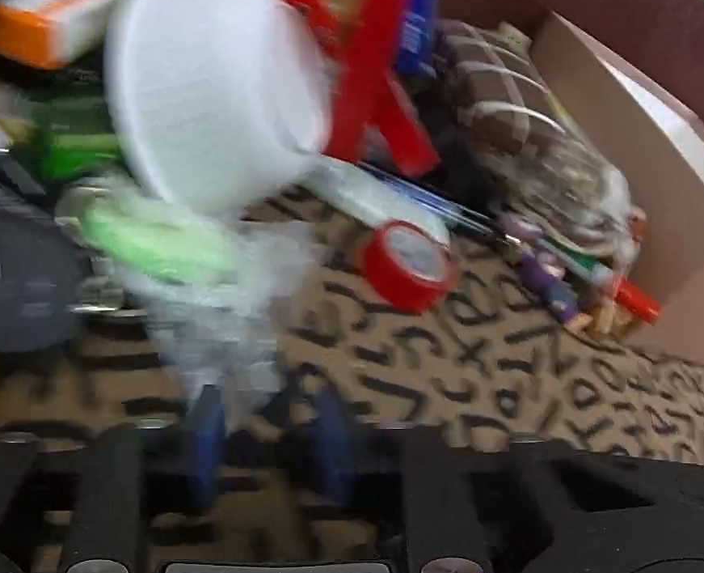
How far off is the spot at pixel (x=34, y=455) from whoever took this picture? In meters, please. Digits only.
0.085
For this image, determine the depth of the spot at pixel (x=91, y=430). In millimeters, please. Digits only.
171
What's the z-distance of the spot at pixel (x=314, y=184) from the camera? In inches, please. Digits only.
12.3
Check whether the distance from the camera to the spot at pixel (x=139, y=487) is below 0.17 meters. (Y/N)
Y
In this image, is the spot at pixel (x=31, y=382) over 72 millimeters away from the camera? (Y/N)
Y
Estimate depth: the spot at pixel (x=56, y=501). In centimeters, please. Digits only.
8.6
